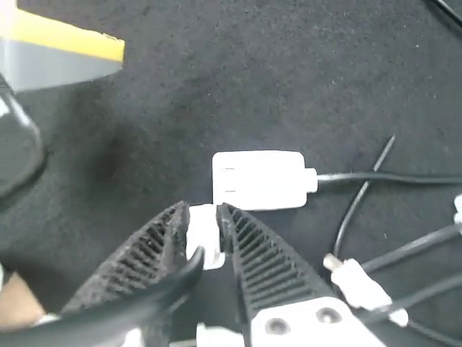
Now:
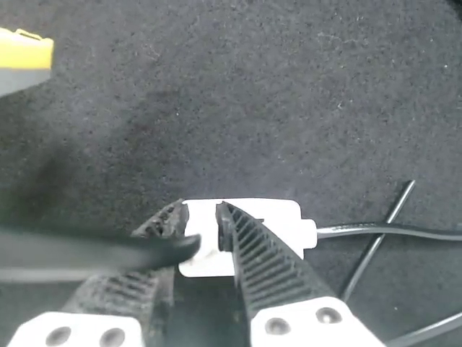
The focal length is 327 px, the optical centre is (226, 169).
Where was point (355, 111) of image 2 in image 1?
[345, 85]
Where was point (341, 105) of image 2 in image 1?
[334, 81]
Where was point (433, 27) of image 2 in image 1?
[406, 16]
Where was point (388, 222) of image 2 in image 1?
[374, 169]
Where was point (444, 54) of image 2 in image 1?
[415, 37]
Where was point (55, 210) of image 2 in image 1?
[122, 169]
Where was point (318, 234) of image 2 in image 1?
[318, 181]
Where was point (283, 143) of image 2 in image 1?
[290, 113]
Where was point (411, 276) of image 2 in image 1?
[395, 210]
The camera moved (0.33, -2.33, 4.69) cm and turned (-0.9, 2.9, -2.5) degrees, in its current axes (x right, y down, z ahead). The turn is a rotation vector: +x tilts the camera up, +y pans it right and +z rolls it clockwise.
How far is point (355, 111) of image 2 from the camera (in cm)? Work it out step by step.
In image 1: (345, 85)
Lens distortion: small
With the camera's turn undone = (345, 85) rotated by (0.9, -2.9, 2.5) degrees = (331, 86)
Parallax in y = 86 - 111 = -25 px
Pixels from centre = 86 - 169 = -83 px
Depth = (focal length * move down - pixels from centre * move ahead) / parallax = (327 * (-2.33) - (-83) * 4.69) / (-25) = (-761.91 - (-389.27)) / (-25) = -372.64 / (-25) = 14.9 cm
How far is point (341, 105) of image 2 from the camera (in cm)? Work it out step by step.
In image 1: (334, 81)
Lens distortion: small
With the camera's turn undone = (334, 81) rotated by (0.9, -2.9, 2.5) degrees = (320, 81)
Parallax in y = 81 - 105 = -24 px
Pixels from centre = 81 - 169 = -88 px
Depth = (focal length * move down - pixels from centre * move ahead) / parallax = (327 * (-2.33) - (-88) * 4.69) / (-24) = (-761.91 - (-412.72)) / (-24) = -349.19 / (-24) = 14.5 cm
